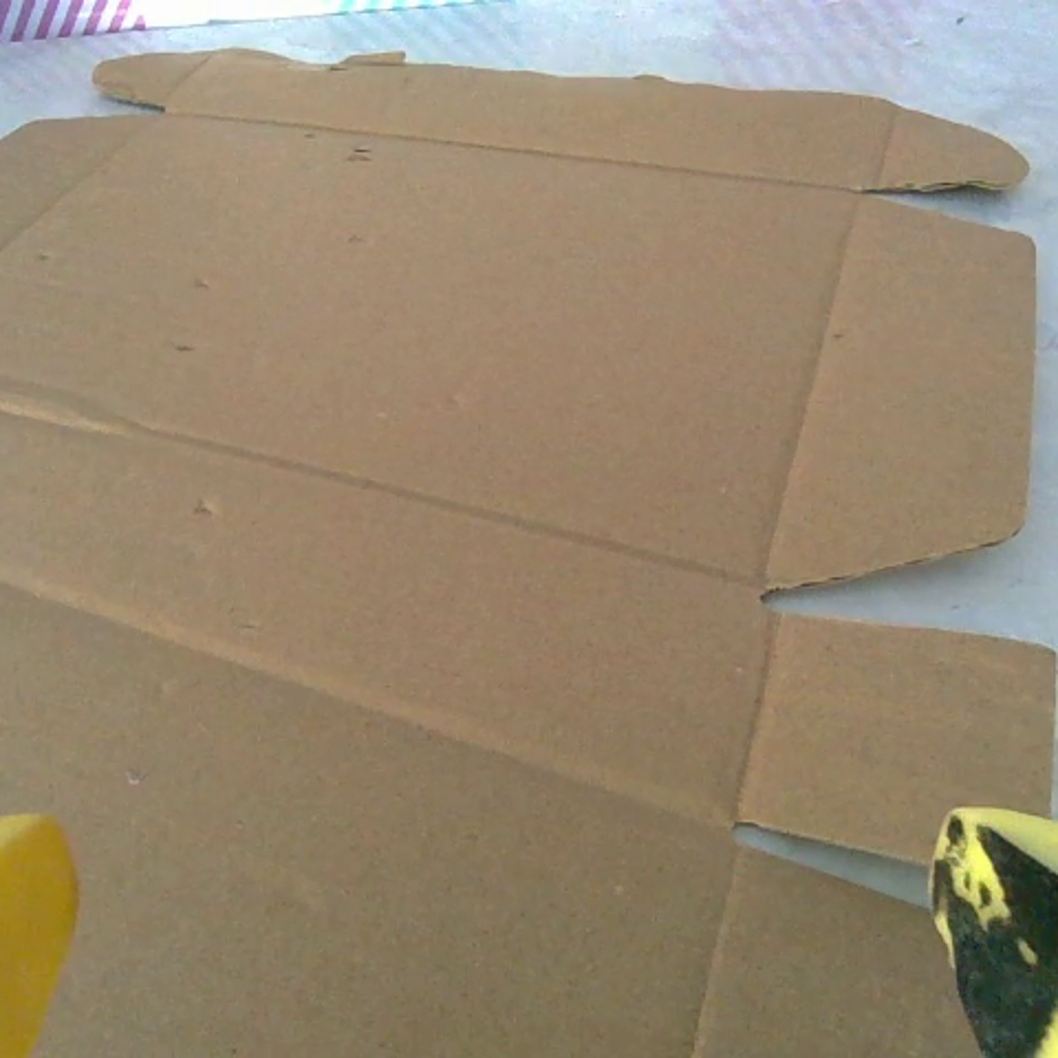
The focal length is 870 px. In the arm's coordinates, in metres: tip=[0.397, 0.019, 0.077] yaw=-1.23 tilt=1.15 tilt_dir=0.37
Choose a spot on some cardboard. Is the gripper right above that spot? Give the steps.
Cardboard: at (366, 441)
Where the gripper would land: (531, 993)
Gap right in the image: about -0.038 m
Gap up in the image: about 0.129 m
Image right, in the arm's axes = (cos(yaw), sin(yaw)) = (cos(-1.23), sin(-1.23)) = (0.334, -0.942)
Image up, in the arm's axes = (-sin(yaw), cos(yaw)) = (0.942, 0.334)
Move = gap right * image right + gap up * image up = -0.038 * (0.334, -0.942) + 0.129 * (0.942, 0.334) = (0.109, 0.079) m
Goal = tip + move = (0.397, 0.019) + (0.109, 0.079) = (0.506, 0.098) m
Distance to move = sqrt(0.109^2 + 0.079^2) = 0.135 m
Lined up (within 0.02 m)? 0.135 >= 0.02, so no
